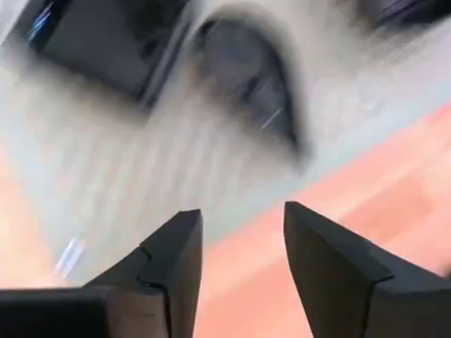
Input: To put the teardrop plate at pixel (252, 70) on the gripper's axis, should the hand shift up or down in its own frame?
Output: up
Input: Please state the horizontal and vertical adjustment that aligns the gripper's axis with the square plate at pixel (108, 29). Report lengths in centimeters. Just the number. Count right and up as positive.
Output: [-5.5, 5.8]
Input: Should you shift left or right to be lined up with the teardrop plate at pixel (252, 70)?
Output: right
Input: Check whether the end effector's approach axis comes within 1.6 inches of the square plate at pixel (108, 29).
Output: No
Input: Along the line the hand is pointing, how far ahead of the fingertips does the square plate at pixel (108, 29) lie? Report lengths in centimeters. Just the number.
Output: 6.2
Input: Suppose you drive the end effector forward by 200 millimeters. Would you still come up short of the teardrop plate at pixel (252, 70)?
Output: No
